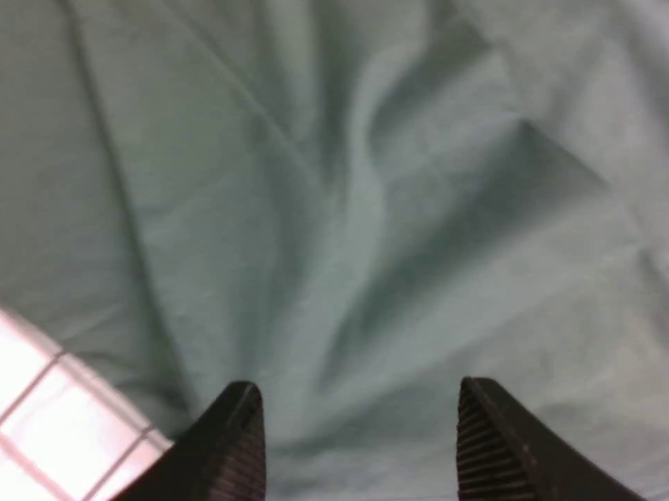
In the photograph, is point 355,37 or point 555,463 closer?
point 555,463

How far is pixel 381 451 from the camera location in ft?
0.874

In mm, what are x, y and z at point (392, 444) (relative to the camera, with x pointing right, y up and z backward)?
(25, -83, -267)

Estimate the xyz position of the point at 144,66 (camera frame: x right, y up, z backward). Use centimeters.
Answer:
(-8.5, 8.2, -28.6)

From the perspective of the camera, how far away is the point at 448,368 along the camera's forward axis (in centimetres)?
27.3

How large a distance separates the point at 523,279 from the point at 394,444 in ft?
0.302

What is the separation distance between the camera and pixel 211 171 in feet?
0.923

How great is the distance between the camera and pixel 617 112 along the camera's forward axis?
292 millimetres

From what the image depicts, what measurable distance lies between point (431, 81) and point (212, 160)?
0.346ft

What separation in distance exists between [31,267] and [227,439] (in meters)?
0.213

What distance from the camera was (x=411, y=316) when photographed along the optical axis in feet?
0.902

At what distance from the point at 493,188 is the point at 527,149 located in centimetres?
2.4

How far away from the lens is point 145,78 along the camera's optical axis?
0.286m

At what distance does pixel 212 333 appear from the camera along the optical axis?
0.856 ft

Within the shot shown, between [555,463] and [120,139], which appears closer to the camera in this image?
[555,463]

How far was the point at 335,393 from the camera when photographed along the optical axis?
26.4cm

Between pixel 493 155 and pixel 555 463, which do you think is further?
pixel 493 155

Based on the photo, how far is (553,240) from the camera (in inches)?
11.13

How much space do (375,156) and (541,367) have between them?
0.119 m

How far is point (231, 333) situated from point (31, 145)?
0.123m

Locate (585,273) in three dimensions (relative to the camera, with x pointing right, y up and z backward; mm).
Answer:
(112, -10, -281)
